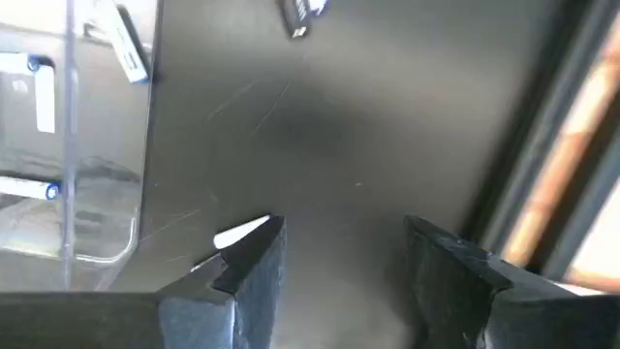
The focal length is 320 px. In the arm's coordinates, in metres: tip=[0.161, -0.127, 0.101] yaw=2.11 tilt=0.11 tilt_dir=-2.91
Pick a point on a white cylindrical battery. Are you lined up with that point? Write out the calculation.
White cylindrical battery: at (35, 189)
Spot straight below the gripper: (325, 164)
Gap right in the image ≈ -0.189 m
Gap up in the image ≈ -0.014 m
Image right, in the arm's axes = (cos(yaw), sin(yaw)) = (cos(2.11), sin(2.11)) = (-0.513, 0.858)
Image up, in the arm's axes = (-sin(yaw), cos(yaw)) = (-0.858, -0.513)
Move = gap right × image right + gap up × image up = -0.189 × (-0.513, 0.858) + (-0.014) × (-0.858, -0.513) = (0.109, -0.155) m
Target = tip + move = (0.161, -0.127) + (0.109, -0.155) = (0.270, -0.282) m
Length of the move = √(0.109² + (-0.155)²) = 0.189 m
Lined up (within 0.02 m)? 0.189 ≥ 0.02, so no
